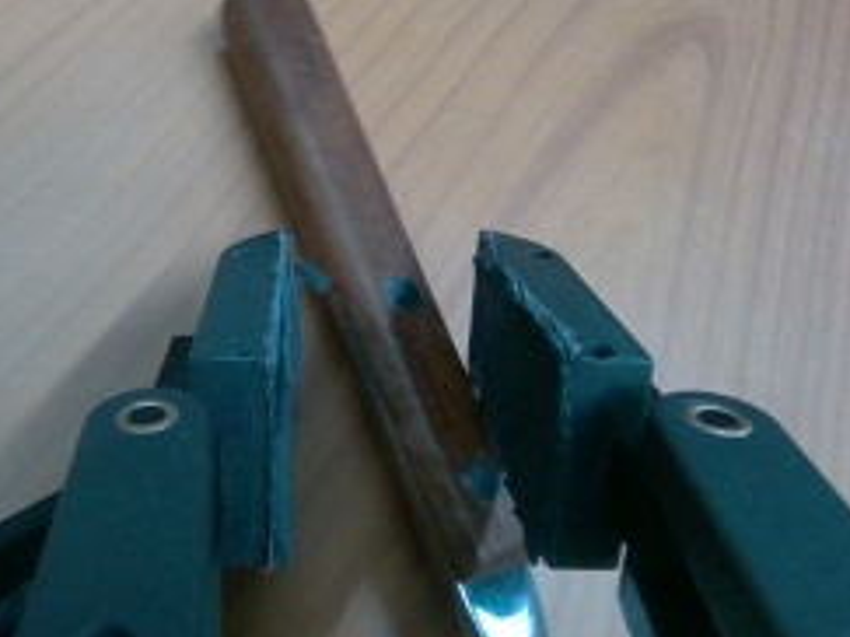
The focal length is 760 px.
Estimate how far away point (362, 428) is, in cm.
11.0
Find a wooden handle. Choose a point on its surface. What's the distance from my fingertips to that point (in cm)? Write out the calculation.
Where the fingertips would meet: at (383, 299), depth: about 11.4 cm
Wooden handle: at (330, 183), depth: about 10.2 cm
Forward = object depth - fingertip depth = 10.2 - 11.4 = -1.2 cm
Right of the fingertips: about -0.8 cm
Down from the fingertips: about -1.6 cm
Straight-line distance = sqrt(forward^2 + right^2 + down^2) = sqrt((-1.2)^2 + (-0.8)^2 + (-1.6)^2) = 2.2 cm
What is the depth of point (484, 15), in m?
0.16
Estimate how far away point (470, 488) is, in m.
0.09
